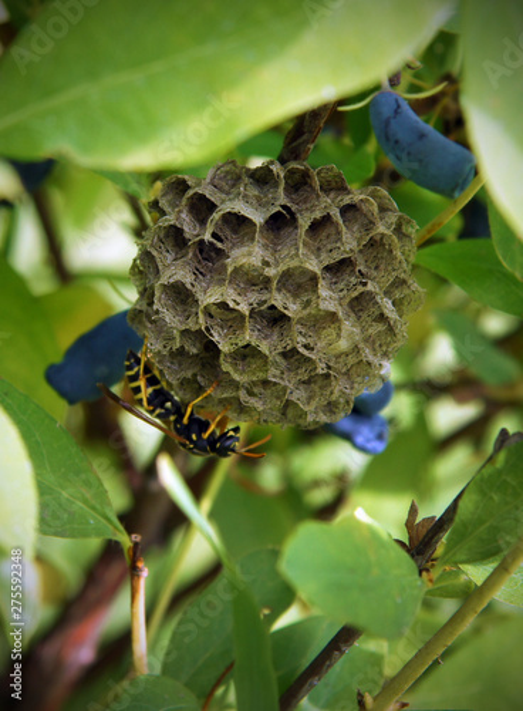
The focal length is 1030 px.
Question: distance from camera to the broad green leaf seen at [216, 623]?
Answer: ~0.127 meters.

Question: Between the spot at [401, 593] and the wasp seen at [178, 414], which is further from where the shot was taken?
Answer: The wasp seen at [178, 414].

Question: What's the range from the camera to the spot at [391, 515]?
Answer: ~0.163 meters.

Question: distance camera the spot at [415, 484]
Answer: ~0.168 meters.

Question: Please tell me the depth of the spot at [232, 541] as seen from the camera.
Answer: ~0.168 meters.

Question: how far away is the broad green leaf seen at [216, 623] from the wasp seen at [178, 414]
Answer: ~0.027 meters.

